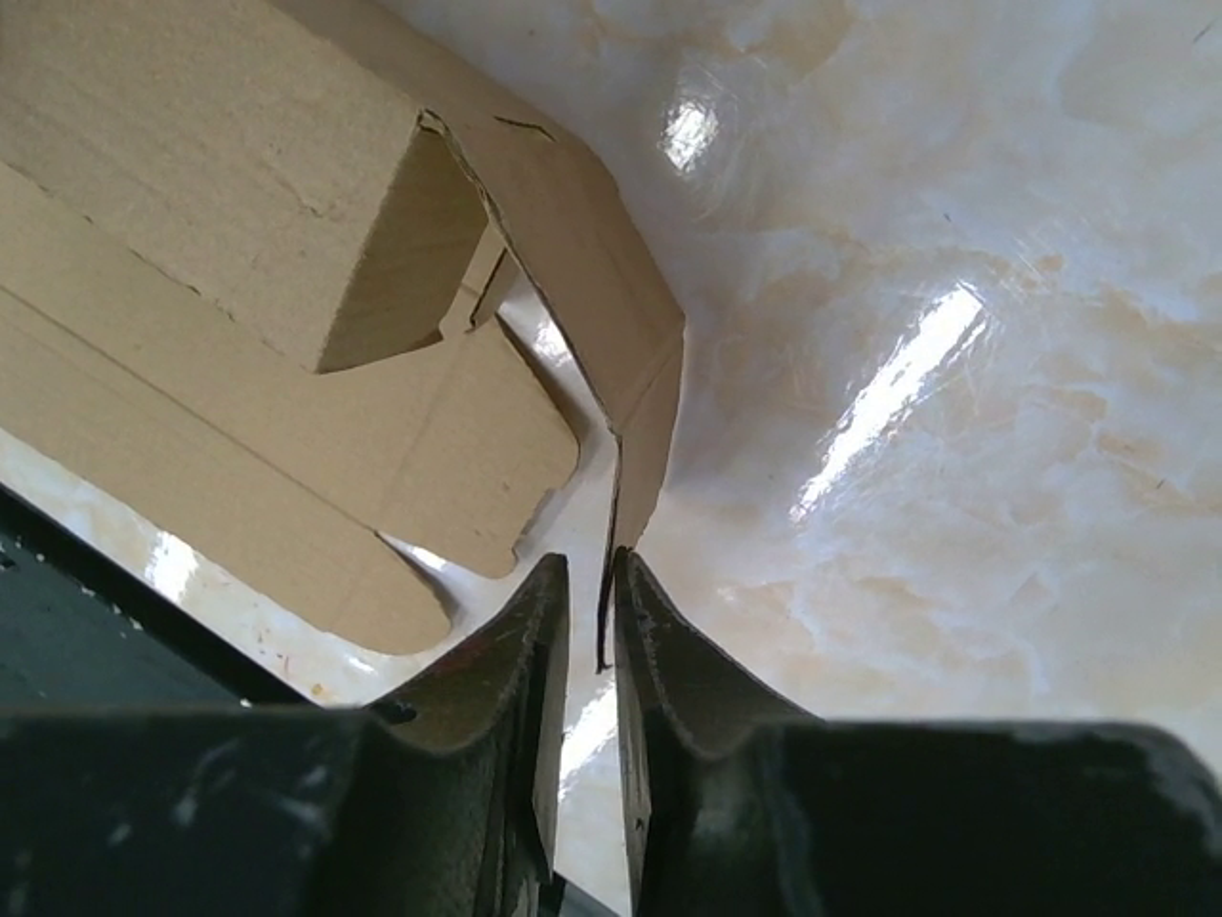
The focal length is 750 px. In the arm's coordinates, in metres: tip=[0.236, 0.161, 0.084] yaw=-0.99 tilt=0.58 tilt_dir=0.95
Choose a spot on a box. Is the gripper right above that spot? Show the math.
Box: pixel (159, 123)
Where the gripper would land: (647, 463)
Offset right in the image ≈ -0.072 m
Offset up in the image ≈ 0.080 m
Image right, in the arm's axes = (cos(yaw), sin(yaw)) = (cos(-0.99), sin(-0.99)) = (0.549, -0.836)
Image up, in the arm's axes = (-sin(yaw), cos(yaw)) = (0.836, 0.549)
Move = offset right × image right + offset up × image up = -0.072 × (0.549, -0.836) + 0.080 × (0.836, 0.549) = (0.027, 0.104) m
Target = tip + move = (0.236, 0.161) + (0.027, 0.104) = (0.263, 0.265) m
Length of the move = √(0.027² + 0.104²) = 0.107 m
Lined up (within 0.02 m)? 0.107 ≥ 0.02, so no
